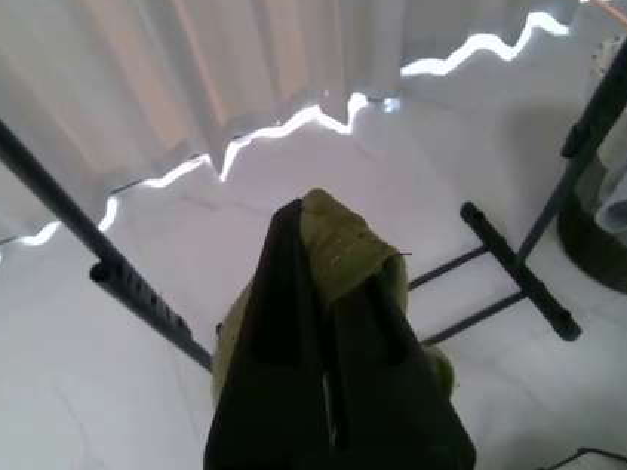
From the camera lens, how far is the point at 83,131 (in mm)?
1231

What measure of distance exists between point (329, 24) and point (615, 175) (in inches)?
28.81

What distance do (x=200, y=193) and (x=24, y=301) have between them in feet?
1.955

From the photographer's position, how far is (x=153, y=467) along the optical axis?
106.9 cm

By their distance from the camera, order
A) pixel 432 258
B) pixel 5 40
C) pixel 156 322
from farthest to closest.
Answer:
1. pixel 432 258
2. pixel 5 40
3. pixel 156 322

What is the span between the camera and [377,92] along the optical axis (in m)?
1.496

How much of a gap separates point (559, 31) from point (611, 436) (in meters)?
1.179

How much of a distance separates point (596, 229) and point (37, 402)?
4.517 feet

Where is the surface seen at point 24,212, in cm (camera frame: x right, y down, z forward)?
(-84.0, -6.4, 131.8)

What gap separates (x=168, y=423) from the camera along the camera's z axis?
111.6cm

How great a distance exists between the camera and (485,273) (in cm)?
123.5

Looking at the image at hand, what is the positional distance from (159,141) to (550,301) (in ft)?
3.566

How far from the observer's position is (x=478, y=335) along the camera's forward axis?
3.809 feet

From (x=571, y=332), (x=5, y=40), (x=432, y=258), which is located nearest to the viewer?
(x=5, y=40)

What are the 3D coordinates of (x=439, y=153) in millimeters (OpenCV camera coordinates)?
(358, -234, 1419)

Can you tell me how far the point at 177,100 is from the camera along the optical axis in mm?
1223

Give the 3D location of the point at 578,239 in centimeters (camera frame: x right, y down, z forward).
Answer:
(60.5, 1.0, 116.1)

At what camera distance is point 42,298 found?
51.25 inches

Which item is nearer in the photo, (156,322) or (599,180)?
(156,322)

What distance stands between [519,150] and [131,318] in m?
1.162

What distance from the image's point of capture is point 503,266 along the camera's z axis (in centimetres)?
122.7

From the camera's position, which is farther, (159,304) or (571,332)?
(571,332)

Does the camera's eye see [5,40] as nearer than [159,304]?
No
